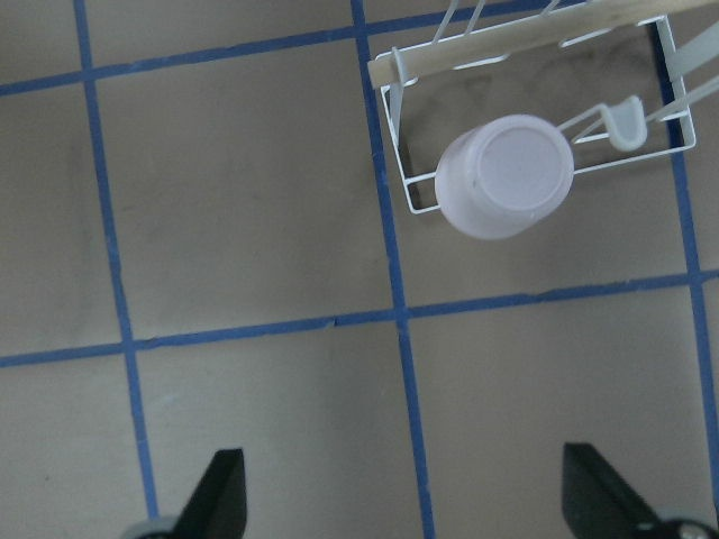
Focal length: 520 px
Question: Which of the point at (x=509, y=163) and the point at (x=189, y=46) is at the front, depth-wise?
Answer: The point at (x=509, y=163).

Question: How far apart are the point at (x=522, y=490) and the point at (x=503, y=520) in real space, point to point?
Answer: 31 mm.

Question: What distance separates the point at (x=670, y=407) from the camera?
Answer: 425 mm.

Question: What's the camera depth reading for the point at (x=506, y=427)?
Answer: 434 mm.

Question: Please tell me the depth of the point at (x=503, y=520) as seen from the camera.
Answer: 438 mm.

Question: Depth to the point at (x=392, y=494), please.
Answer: 443 mm.

